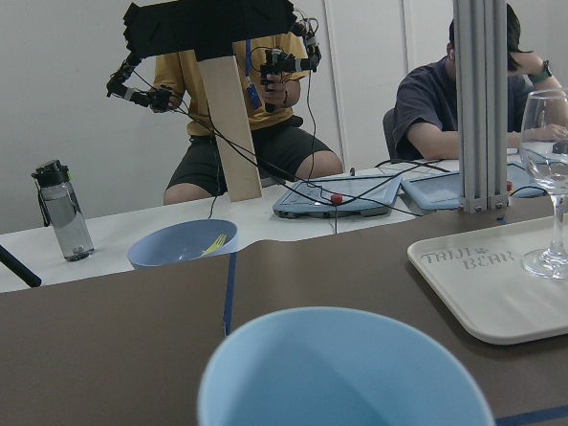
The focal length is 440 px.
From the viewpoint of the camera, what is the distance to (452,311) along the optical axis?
0.464 metres

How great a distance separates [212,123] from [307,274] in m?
0.696

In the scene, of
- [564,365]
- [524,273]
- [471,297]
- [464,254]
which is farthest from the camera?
[464,254]

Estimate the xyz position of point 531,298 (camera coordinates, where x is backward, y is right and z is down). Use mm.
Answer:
(-468, 263, 91)

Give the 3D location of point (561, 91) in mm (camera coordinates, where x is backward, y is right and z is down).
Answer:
(-450, 284, -124)

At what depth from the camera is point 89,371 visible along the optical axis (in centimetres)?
44.7

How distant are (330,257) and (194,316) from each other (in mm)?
205

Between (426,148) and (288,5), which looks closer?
(288,5)

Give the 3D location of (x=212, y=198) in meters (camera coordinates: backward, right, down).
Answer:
(-1.244, -0.198, -0.040)

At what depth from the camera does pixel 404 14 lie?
238.5 cm

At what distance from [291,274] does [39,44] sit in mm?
2195

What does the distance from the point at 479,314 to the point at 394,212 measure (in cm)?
55.4

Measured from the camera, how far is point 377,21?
238.0 cm

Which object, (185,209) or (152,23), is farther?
(185,209)

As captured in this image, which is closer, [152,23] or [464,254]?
[464,254]

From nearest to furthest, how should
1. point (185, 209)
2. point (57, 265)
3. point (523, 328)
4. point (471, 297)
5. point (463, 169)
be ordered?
point (523, 328)
point (471, 297)
point (463, 169)
point (57, 265)
point (185, 209)

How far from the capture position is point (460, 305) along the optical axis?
1.552 ft

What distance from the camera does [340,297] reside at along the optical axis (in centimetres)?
52.0

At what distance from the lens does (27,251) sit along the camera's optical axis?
3.391 feet

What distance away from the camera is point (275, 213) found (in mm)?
1066

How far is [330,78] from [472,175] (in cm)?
188.7

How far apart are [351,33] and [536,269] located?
2.127 meters

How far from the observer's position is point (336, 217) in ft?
3.284
